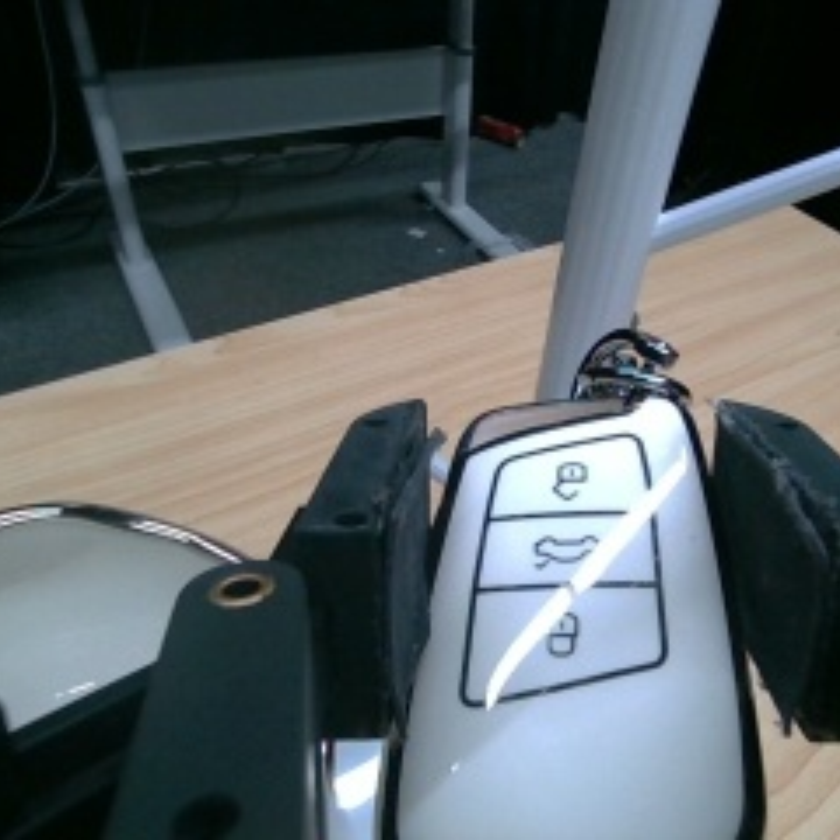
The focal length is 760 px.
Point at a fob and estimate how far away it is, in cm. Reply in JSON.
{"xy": [572, 740], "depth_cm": 7.8}
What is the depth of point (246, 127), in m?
1.57
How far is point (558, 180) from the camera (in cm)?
216.7
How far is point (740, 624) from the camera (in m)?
0.09
